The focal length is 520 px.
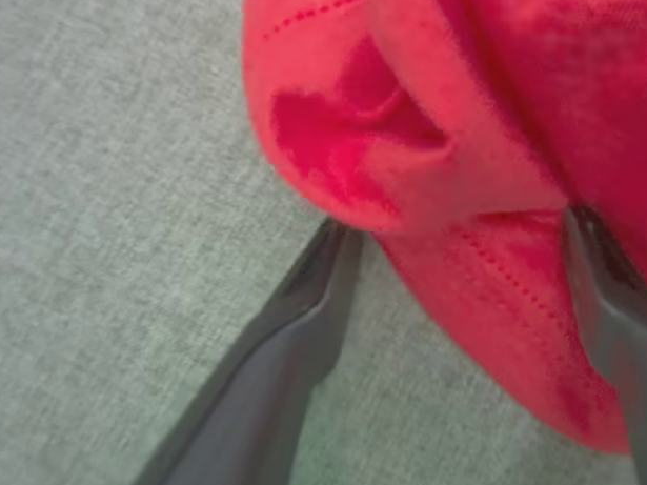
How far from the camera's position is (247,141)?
9.9 centimetres

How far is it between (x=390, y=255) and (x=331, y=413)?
3.1 centimetres

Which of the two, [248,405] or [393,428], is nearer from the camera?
[248,405]

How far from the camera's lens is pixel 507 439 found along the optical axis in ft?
0.310

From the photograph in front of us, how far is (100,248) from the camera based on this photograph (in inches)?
4.10

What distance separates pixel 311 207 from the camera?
0.097 meters

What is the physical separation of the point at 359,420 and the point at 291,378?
0.095 ft

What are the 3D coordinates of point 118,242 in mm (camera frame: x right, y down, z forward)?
(-36, 0, 104)

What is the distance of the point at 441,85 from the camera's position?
0.064 meters

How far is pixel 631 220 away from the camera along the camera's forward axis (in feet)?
0.238

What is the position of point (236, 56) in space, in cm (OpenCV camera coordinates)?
(-1.6, -3.5, 9.8)

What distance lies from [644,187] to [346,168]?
4.4 centimetres

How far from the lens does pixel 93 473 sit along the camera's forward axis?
10.6cm

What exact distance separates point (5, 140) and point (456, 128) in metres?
0.086

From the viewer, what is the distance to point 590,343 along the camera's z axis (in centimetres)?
7.9

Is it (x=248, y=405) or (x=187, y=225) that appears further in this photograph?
(x=187, y=225)

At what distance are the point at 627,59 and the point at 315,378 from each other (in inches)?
2.45

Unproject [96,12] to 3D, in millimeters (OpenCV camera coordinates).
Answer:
(-42, -44, 103)

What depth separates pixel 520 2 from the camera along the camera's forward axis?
0.055m

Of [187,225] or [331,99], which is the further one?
[187,225]
